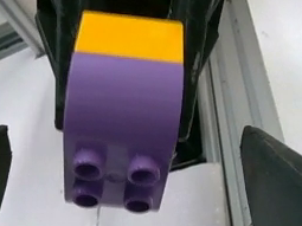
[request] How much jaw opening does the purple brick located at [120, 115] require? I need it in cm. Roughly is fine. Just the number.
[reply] 3
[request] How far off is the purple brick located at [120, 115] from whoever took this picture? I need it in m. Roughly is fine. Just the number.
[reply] 0.13
